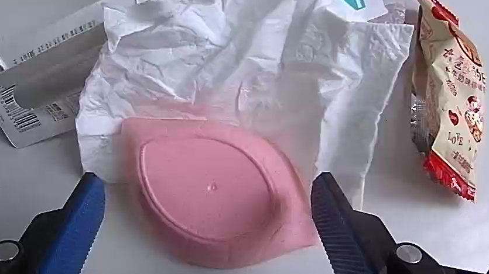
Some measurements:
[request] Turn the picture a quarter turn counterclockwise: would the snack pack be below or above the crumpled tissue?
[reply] above
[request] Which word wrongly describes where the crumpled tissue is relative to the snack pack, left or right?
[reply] right
